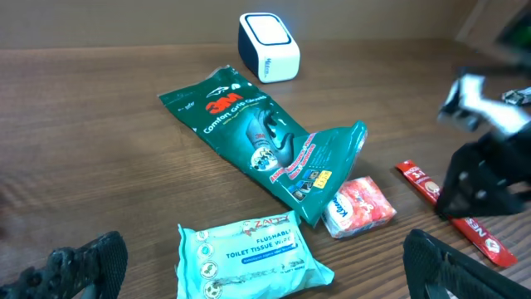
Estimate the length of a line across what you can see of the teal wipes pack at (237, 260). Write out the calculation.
Actual size: about 11.0 cm
Opposite edges: (177, 268), (310, 251)
Size in the image = sqrt((310 - 177)^2 + (268 - 251)^2) = 134 px
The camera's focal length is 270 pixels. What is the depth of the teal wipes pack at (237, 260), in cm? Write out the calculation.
Depth = focal length * actual size / size in the image = 270 * 11.0 / 134 = 22.2 cm
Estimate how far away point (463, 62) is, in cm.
74.3
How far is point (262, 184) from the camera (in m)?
0.297
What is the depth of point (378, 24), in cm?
75.7
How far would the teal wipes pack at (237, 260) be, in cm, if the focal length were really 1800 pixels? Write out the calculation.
Depth = focal length * actual size / size in the image = 1800 * 11.0 / 134 = 147.8 cm
